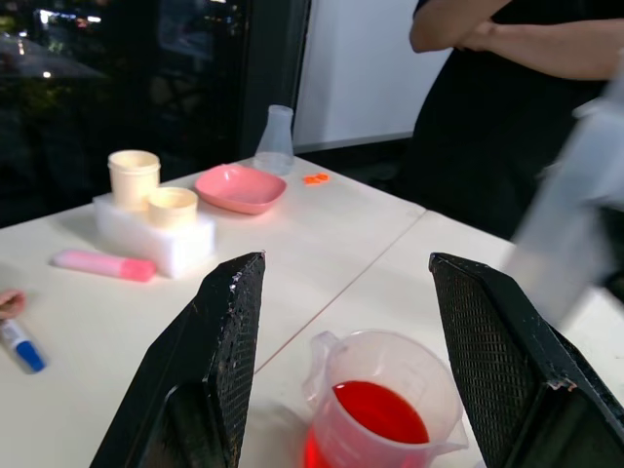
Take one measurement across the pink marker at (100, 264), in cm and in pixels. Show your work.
Real size ≈ 11.7 cm
Opposite edges: (53, 257), (155, 273)
Size in pixels = √((155 − 53)² + (273 − 257)²) = 103 px
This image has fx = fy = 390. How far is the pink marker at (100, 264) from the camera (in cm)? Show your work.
Depth = focal length × real size ÷ size in pixels = 390 × 11.7 ÷ 103 = 44.3 cm
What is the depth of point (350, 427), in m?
0.234
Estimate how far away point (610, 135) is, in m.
0.150
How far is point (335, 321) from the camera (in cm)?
45.3
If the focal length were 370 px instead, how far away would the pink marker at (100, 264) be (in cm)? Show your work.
Depth = focal length × real size ÷ size in pixels = 370 × 11.7 ÷ 103 = 42.0 cm
